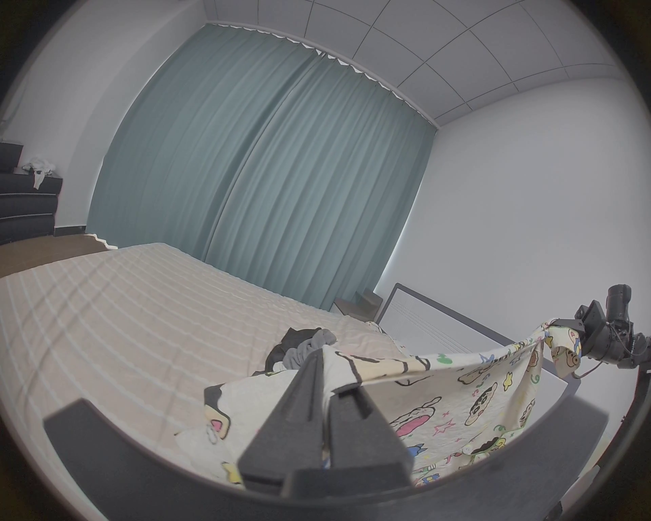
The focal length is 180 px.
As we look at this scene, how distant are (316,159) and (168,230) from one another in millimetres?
1478

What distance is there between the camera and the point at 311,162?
4.759 ft

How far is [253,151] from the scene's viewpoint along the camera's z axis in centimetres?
130.4

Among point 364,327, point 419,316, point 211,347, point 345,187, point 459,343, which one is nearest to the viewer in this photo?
point 211,347

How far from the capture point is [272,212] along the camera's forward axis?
1.458 metres

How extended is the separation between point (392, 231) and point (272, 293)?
1344 mm

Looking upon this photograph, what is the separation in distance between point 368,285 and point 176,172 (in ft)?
7.159

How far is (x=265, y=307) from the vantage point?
0.996 m

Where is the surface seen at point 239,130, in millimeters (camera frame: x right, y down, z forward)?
(-745, -1138, 1229)

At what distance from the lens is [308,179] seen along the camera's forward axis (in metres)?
1.482

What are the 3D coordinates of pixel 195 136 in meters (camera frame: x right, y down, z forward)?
(-1.149, -1.092, 1.134)

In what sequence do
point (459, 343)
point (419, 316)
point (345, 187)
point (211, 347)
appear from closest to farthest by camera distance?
point (211, 347) → point (459, 343) → point (419, 316) → point (345, 187)

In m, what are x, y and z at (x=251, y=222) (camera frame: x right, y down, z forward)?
(-0.626, -0.317, 1.415)

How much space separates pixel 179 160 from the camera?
3.744 ft

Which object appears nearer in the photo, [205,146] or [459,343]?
[459,343]

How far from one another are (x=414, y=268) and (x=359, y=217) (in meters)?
0.698

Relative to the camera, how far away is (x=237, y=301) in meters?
0.911

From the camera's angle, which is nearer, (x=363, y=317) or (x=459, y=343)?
(x=459, y=343)

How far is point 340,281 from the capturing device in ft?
5.802

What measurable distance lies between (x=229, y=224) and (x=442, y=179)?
2036 millimetres

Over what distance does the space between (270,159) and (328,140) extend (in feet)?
1.870

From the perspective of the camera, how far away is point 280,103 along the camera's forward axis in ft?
4.149

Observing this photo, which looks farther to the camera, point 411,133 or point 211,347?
point 411,133
